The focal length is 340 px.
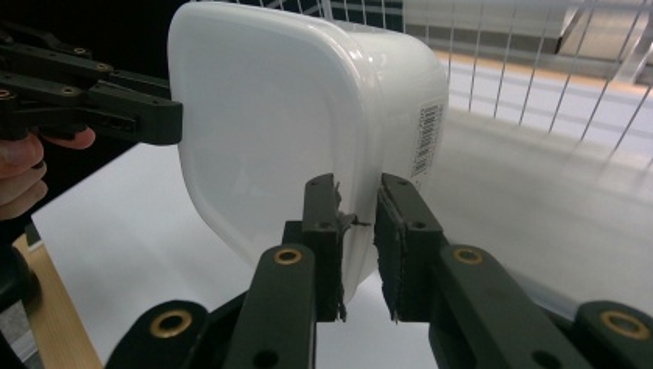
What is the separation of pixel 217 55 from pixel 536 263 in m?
0.239

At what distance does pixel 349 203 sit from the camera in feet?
0.352

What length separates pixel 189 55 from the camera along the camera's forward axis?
16.4cm

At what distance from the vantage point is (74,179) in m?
0.490

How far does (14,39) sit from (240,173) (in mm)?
142

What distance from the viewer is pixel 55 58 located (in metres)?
0.177

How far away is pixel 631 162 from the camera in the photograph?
27.2 cm

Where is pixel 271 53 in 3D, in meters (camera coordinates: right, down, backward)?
(-0.019, -0.047, -0.120)

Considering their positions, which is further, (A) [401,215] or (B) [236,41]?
(B) [236,41]

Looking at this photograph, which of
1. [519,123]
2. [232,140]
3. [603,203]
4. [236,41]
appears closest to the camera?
[236,41]

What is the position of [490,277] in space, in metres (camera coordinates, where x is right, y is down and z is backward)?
(0.029, 0.017, -0.061)

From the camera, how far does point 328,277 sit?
0.075 metres

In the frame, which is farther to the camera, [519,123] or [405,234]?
[519,123]

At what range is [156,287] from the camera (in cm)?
30.6

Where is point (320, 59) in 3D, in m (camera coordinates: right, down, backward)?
(-0.002, -0.037, -0.100)

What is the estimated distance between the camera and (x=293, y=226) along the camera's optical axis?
84 mm

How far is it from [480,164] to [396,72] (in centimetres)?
22.7

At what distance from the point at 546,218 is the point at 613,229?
41mm

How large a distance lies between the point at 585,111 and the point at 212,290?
0.401m

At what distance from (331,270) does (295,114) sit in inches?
2.75

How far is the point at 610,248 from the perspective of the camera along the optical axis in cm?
22.9

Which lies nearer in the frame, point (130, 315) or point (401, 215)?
point (401, 215)

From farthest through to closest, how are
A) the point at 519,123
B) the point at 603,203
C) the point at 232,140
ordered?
1. the point at 519,123
2. the point at 603,203
3. the point at 232,140
